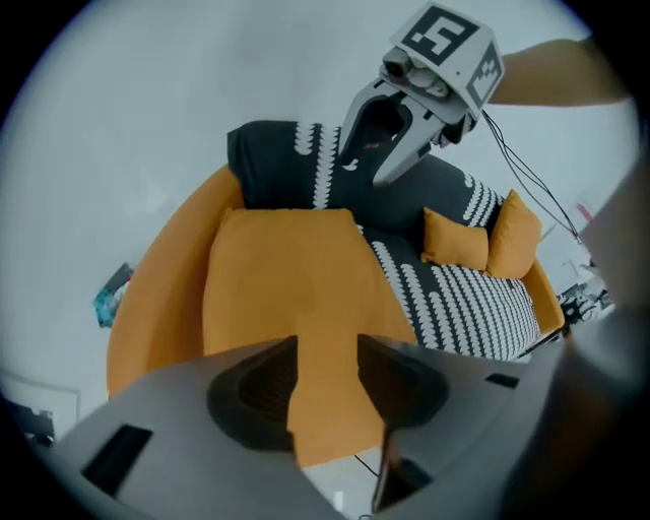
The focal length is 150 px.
I'd like to know how much farther the spot at [405, 200] is than the spot at [264, 256] from where the camera is. Answer in inches. Tell me briefly. -> Just about 8.2 inches.
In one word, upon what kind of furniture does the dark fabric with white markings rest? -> Sofa
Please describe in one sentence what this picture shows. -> A wide-angle view shows a gripper in the foreground over an orange sofa with orange cushions and a black-and-white patterned cover, while a second gripper bearing square black-and-white markers is held above it by a person's arm.
How far would I have to move to get from the small orange cushion at pixel [453, 239] to the spot at [417, 182] in a straight line (inches)? Tell me briefly. -> Straight line: 8.6 inches.
Can you tell how far the spot at [417, 182] is from the camera (inches)? Tell me briefly. -> Close to 16.1 inches.
Guess how far the small orange cushion at pixel [453, 239] is from the lens. Answer in inches. Tell me briefly. -> I'd estimate 16.4 inches.
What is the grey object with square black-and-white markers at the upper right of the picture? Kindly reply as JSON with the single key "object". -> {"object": "gripper"}
